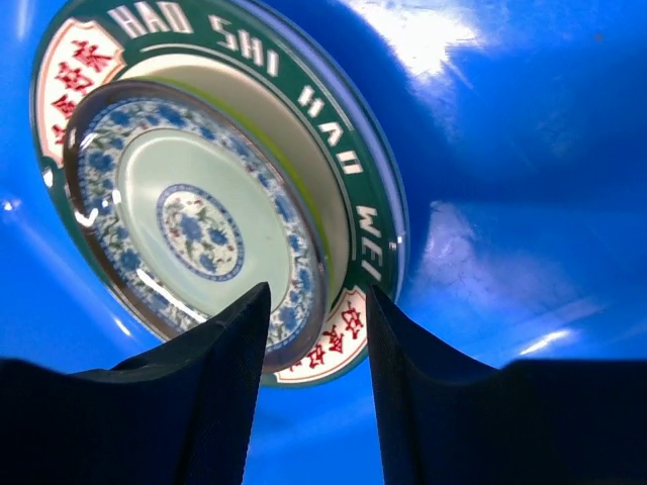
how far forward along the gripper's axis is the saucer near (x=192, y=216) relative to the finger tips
About 4.8 cm.
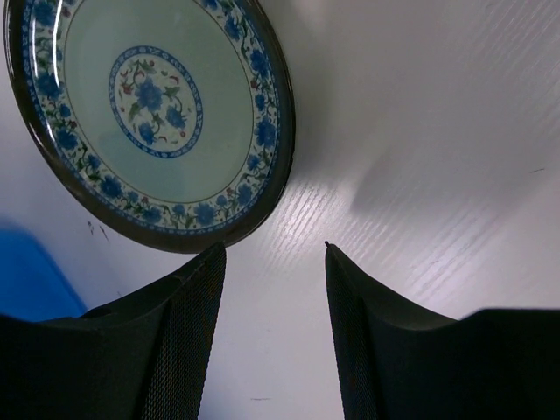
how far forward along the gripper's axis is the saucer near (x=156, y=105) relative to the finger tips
About 6.3 cm.
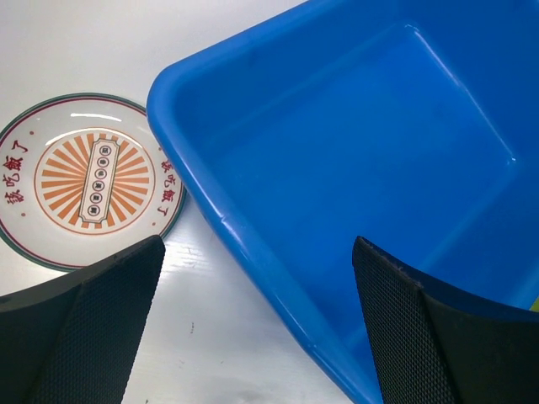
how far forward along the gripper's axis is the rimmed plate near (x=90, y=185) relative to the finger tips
About 16.2 cm.
